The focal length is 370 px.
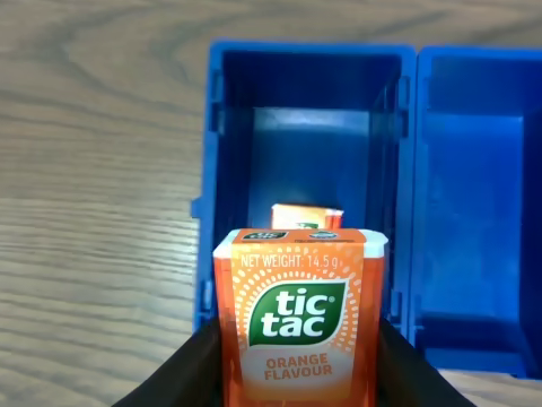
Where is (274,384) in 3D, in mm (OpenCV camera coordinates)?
(1, 41, 83)

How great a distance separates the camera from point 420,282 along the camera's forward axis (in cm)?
16.0

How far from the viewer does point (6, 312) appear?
274mm

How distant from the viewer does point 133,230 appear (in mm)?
266

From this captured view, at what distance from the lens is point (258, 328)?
0.266 feet

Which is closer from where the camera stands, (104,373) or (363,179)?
(363,179)

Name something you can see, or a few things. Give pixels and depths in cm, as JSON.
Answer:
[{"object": "orange candy box", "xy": [300, 322], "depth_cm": 8.0}, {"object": "blue tray", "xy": [504, 79], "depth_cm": 18.2}]

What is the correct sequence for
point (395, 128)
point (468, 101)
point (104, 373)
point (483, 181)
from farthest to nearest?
point (104, 373), point (483, 181), point (468, 101), point (395, 128)

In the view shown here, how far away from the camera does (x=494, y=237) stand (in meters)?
0.231

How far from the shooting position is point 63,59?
0.919 ft

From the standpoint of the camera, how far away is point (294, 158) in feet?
0.811

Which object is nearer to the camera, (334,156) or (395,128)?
(395,128)

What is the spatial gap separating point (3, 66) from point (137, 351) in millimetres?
234

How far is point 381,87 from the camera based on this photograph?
8.00 inches

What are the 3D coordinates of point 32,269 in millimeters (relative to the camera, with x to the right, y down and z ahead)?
(-172, 48, 273)

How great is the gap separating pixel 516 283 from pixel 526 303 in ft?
0.047

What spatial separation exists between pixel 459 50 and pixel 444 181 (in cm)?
9.6

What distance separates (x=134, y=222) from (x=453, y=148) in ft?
0.740
